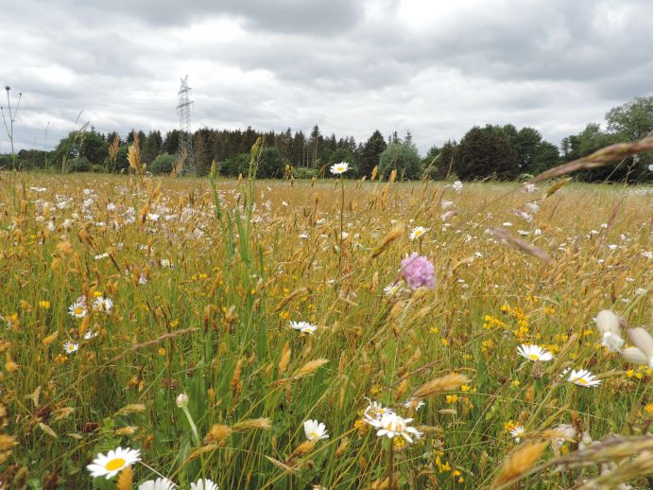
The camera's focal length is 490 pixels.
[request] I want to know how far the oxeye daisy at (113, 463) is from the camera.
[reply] 39.6 centimetres
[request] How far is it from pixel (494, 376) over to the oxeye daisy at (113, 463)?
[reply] 33.1 centimetres
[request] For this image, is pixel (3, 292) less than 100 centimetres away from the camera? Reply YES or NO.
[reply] YES
